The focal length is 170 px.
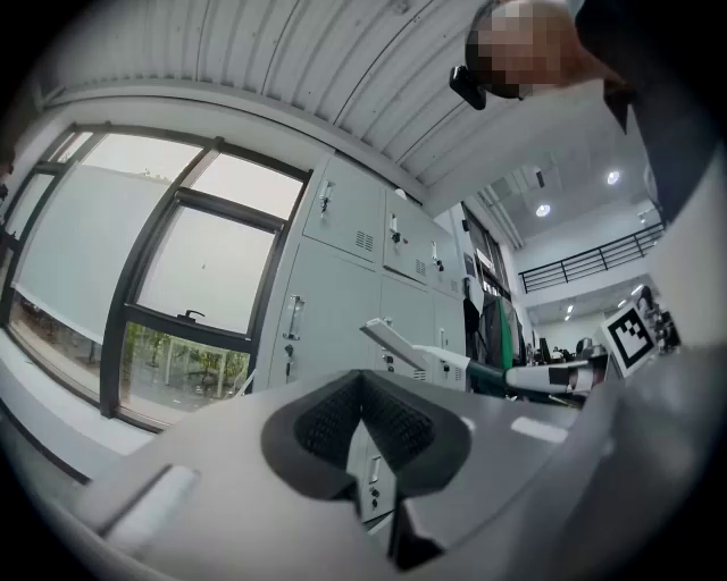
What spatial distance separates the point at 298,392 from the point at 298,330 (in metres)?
0.320

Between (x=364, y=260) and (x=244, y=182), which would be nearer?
(x=364, y=260)

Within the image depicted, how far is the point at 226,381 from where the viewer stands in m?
0.789

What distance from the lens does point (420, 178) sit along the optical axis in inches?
64.95

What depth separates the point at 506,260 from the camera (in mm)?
3628

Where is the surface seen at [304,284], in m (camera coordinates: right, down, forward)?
(-0.140, -0.018, 0.407)

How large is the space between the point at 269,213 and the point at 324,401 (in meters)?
1.356

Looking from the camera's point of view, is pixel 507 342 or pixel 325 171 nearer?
pixel 325 171

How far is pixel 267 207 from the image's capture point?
116.0cm

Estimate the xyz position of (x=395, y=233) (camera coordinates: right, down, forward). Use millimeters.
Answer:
(129, -225, 635)

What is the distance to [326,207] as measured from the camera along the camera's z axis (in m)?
0.485

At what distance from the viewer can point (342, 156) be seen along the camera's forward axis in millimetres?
1291

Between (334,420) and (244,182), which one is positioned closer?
(334,420)

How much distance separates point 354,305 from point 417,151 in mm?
1751

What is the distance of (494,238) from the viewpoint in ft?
11.942

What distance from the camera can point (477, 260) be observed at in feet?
9.114

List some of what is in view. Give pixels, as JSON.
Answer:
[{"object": "squeegee", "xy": [401, 339]}, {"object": "window", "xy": [192, 283]}]

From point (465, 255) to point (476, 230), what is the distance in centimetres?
155.8
